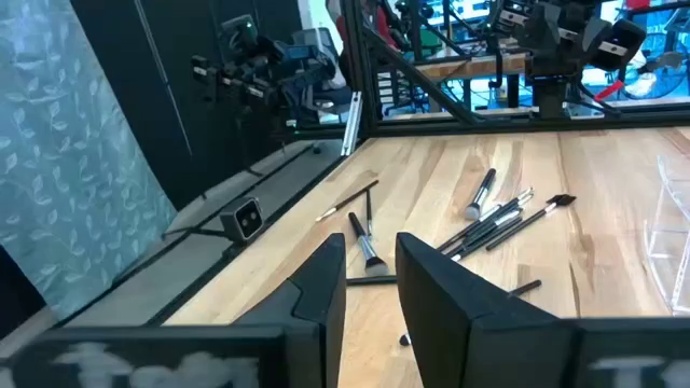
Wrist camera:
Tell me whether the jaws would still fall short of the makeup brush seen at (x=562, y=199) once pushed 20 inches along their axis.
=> Nope.
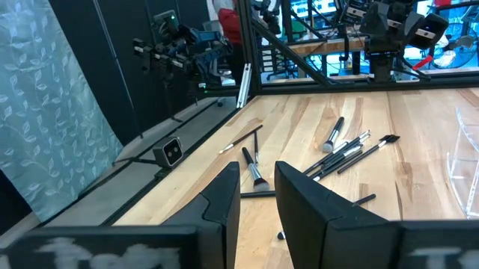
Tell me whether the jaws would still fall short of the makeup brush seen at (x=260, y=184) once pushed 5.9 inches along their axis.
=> Yep.
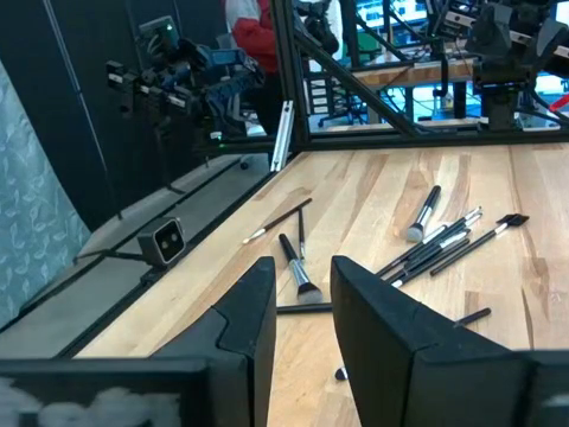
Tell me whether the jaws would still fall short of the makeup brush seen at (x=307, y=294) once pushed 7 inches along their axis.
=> Yep.
